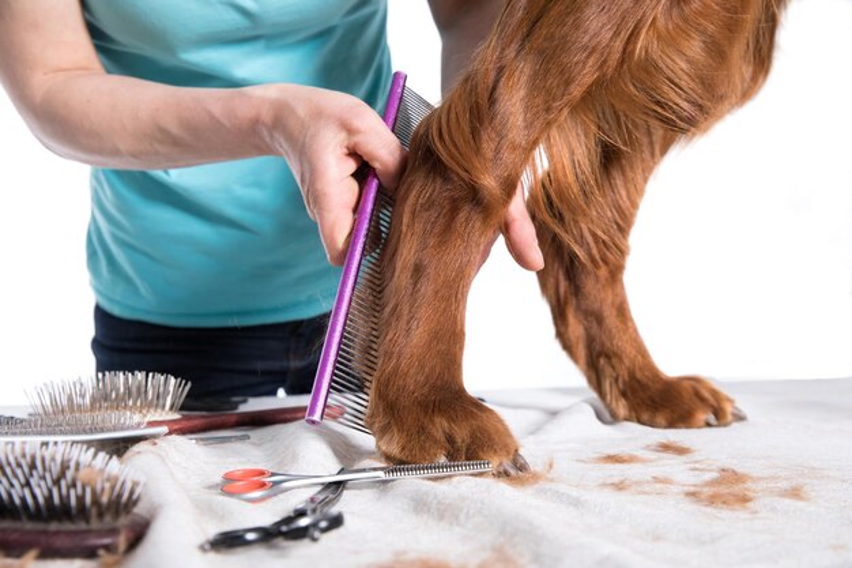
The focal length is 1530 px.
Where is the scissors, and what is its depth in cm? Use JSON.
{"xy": [285, 482], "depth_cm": 79.4}
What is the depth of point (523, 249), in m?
0.92
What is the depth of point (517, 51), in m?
0.88
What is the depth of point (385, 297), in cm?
89.6
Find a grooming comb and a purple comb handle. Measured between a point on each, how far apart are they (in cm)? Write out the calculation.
Grooming comb: pixel (362, 288), depth ≈ 90.8 cm
Purple comb handle: pixel (349, 273), depth ≈ 87.4 cm
Offset across the image ≈ 1.1 cm
Depth offset = 90.8 - 87.4 = 3.4 cm
Distance = √(offset across the image² + depth offset²) = √(1.1² + 3.4²) = 3.6 cm
